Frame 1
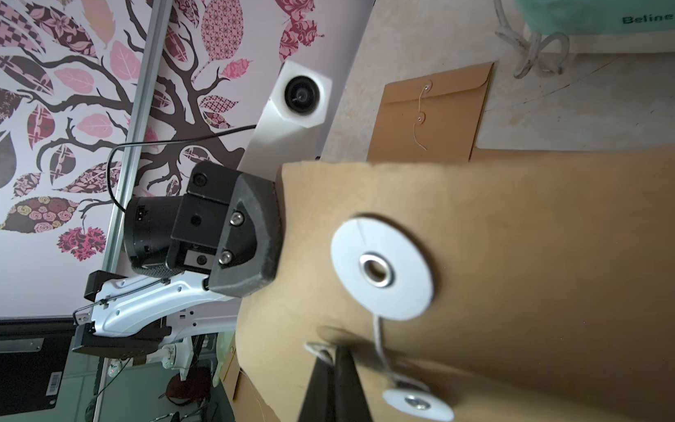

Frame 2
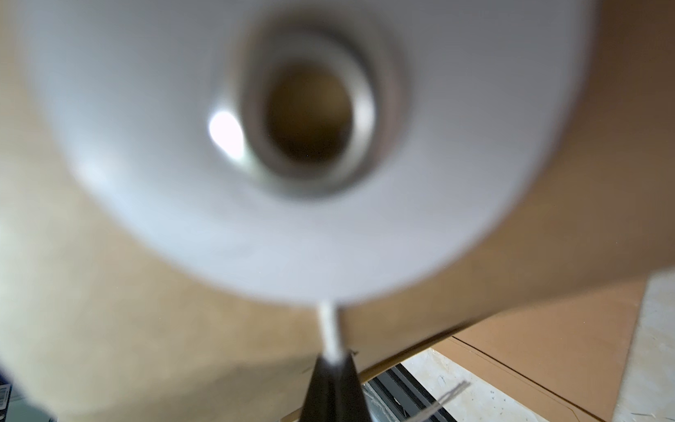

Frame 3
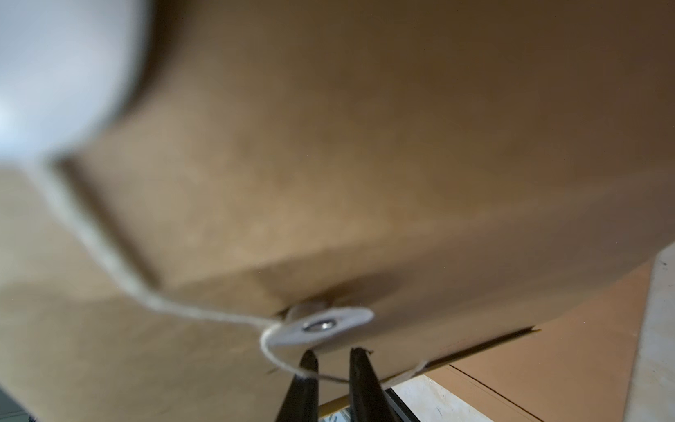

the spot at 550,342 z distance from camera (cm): 28.2
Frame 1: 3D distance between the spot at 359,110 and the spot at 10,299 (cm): 88.6
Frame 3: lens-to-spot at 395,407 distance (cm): 40.0
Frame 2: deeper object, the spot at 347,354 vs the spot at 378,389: spot at 378,389
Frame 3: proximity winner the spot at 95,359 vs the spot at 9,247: spot at 9,247
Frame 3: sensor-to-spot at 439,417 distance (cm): 35.1
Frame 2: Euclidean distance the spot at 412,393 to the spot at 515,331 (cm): 17.6
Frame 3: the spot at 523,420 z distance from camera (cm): 28.6
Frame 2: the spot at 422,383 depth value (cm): 39.2
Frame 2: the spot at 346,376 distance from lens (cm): 7.9
